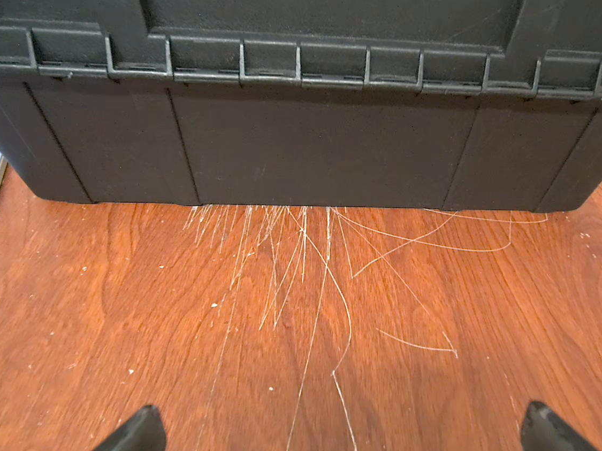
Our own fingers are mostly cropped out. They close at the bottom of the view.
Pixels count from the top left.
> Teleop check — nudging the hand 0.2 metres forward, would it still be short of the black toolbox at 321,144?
No
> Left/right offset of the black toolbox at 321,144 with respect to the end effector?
20 millimetres left
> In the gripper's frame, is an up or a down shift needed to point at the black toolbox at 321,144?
Up
